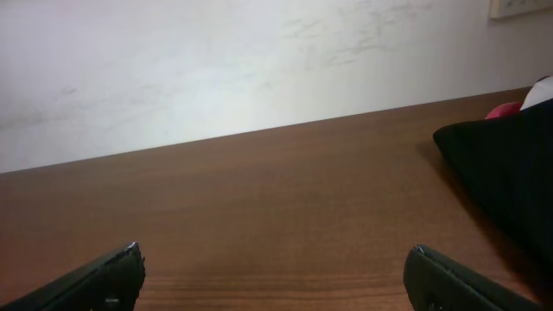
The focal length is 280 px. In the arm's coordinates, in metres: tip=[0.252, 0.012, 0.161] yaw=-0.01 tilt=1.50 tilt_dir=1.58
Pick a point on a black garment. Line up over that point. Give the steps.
Black garment: pixel (496, 149)
Going straight down, the gripper lands: below the picture
Offset right in the picture ≈ 0.254 m
Offset up in the picture ≈ 0.246 m
Picture right, in the arm's axes = (cos(yaw), sin(yaw)) = (cos(-0.01), sin(-0.01)) = (1.000, -0.010)
Picture up, in the arm's axes = (-sin(yaw), cos(yaw)) = (0.010, 1.000)
Move = offset right × picture right + offset up × picture up = 0.254 × (1.000, -0.010) + 0.246 × (0.010, 1.000) = (0.256, 0.243) m
Goal = tip + move = (0.252, 0.012) + (0.256, 0.243) = (0.508, 0.255) m
Distance to move = √(0.256² + 0.243²) = 0.353 m
Lined up before the move (within 0.02 m)? 0.353 ≥ 0.02, so no
